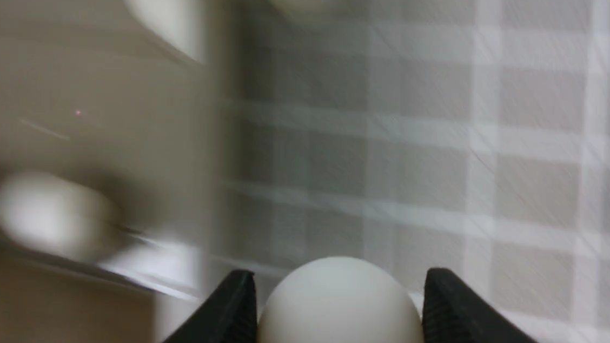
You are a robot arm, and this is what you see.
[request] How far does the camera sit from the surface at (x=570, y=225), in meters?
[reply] I'd say 0.223 m.
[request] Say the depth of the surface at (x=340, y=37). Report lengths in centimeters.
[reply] Approximately 24.3 cm.
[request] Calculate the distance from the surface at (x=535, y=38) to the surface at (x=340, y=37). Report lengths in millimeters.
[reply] Estimated: 90 mm.
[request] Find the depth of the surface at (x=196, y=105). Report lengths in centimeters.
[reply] About 26.3 cm.
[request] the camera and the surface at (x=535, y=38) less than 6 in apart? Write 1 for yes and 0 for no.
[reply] 0
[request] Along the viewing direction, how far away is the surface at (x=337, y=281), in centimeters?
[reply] The surface at (x=337, y=281) sits about 10.8 cm away.
